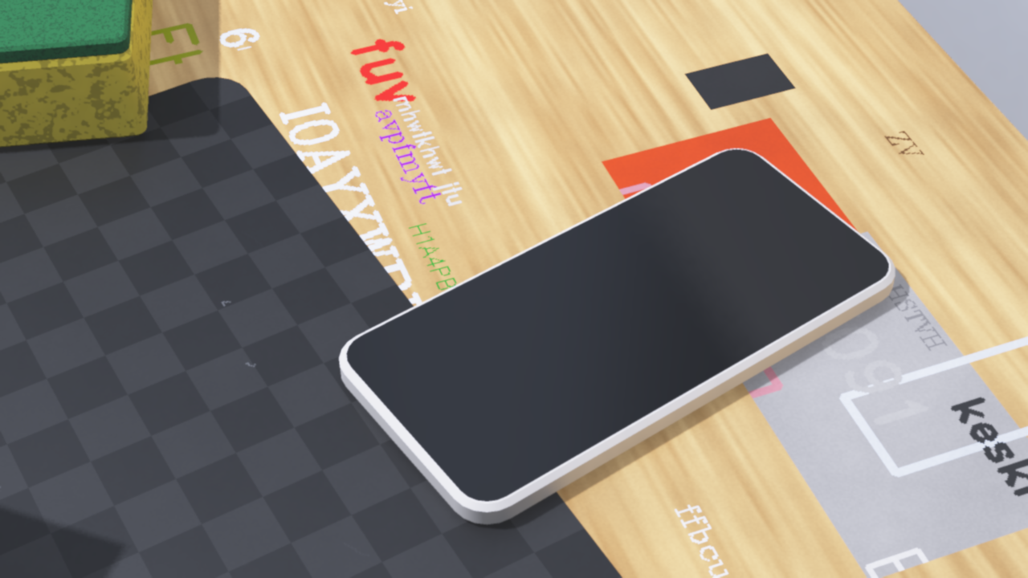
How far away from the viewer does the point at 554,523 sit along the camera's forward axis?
42.3 centimetres

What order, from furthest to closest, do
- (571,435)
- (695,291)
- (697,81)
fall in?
(697,81)
(695,291)
(571,435)

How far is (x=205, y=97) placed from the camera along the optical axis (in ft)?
1.784

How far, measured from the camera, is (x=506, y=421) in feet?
1.429

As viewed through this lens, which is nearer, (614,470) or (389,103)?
(614,470)

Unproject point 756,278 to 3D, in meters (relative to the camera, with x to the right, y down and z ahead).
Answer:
(0.068, -0.003, 0.472)

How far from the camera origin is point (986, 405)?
17.68 inches

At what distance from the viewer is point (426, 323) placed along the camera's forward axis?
46.0 cm

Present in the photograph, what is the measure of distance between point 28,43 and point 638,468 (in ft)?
0.728

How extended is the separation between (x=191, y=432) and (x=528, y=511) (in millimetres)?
92

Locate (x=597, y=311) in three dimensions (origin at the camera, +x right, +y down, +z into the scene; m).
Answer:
(0.023, 0.006, 0.463)

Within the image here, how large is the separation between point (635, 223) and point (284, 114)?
12.4cm

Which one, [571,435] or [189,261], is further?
[189,261]

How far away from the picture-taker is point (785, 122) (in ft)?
1.747

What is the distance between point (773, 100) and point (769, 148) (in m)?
0.024

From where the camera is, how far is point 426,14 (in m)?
0.575

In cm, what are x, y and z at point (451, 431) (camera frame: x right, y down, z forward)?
(-1.6, 3.6, 43.3)

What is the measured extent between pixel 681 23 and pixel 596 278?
0.135 meters

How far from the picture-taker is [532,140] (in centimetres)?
52.7

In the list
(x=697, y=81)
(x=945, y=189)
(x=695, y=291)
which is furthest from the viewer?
(x=697, y=81)

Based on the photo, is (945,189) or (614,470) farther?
(945,189)

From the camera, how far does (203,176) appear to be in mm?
517

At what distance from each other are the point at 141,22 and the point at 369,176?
9.5 centimetres
